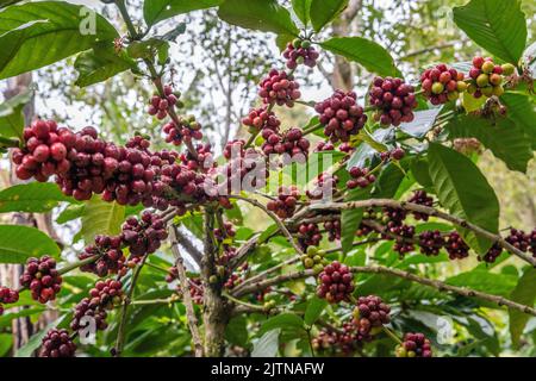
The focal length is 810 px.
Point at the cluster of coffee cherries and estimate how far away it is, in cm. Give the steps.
Position in the image: (43, 151)
Edges: (20, 179), (62, 129)
Apparent size = √((62 − 20)² + (179 − 129)²) = 65 px
Actual size ≈ 5.2 cm
Distance from the camera = focal length × actual size ÷ apparent size = 810 × 5.2 ÷ 65 = 64.8 cm
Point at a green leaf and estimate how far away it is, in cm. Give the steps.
Position in the image: (465, 193)
Edges: (435, 143), (491, 244)
Apparent size = √((491 − 435)² + (244 − 143)²) = 115 px
Actual size ≈ 12.6 cm
Distance from the camera = focal length × actual size ÷ apparent size = 810 × 12.6 ÷ 115 = 88.7 cm
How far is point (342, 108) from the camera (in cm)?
77.6
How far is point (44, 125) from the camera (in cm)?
65.1
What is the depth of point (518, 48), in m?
0.844
